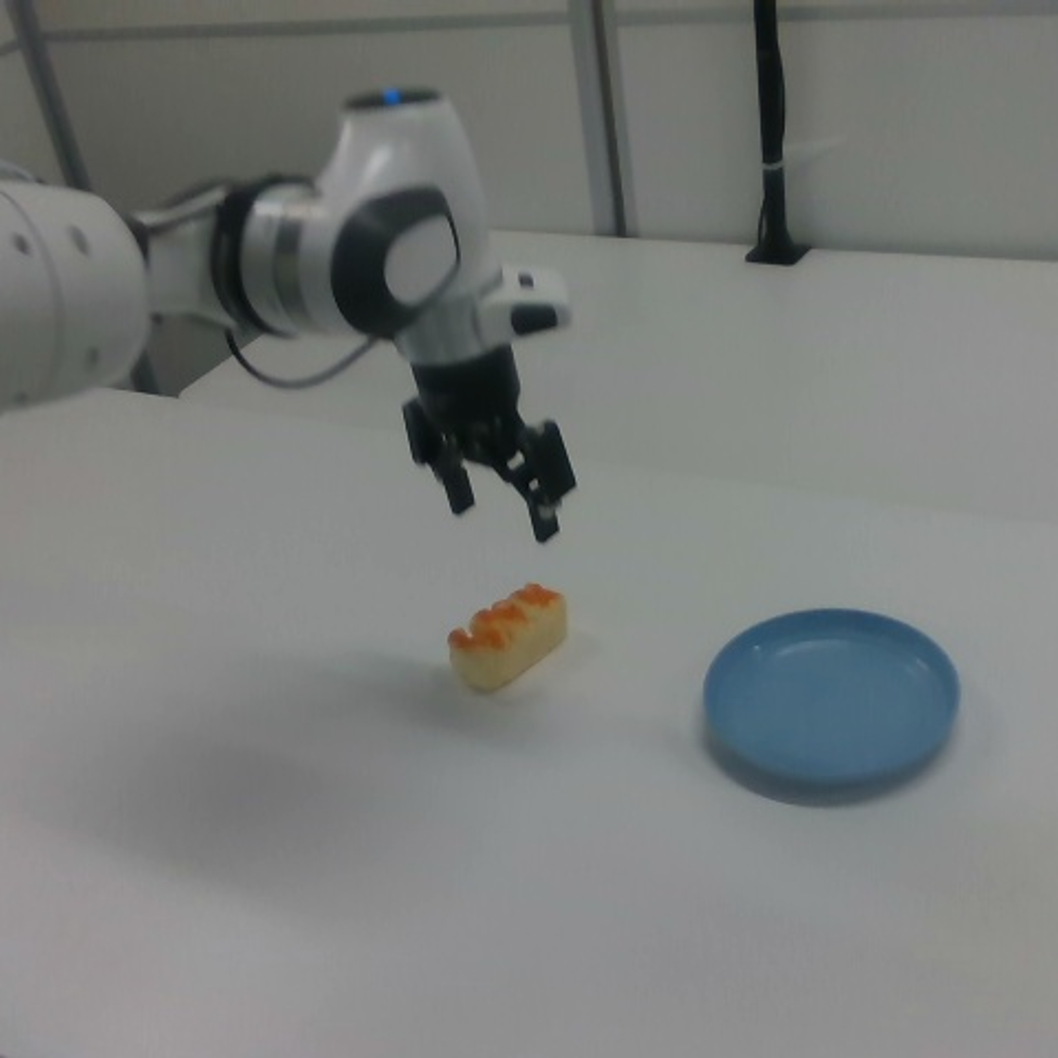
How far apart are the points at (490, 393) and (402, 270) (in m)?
0.16
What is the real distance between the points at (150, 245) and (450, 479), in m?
0.33
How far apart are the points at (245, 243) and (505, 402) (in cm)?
22.6
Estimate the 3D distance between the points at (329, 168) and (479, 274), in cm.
12.9
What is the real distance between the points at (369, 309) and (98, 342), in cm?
21.4
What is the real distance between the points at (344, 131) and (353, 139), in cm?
1.3
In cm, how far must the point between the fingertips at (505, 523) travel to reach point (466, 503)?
4.4
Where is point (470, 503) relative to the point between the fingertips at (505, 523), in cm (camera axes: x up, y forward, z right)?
1.6, 2.8, -3.0
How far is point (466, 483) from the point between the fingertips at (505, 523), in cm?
4.9
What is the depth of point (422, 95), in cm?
84.9
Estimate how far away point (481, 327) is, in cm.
92.2
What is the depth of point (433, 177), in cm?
85.6
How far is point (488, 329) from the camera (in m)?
0.92
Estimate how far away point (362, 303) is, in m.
0.81
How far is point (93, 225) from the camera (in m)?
0.63
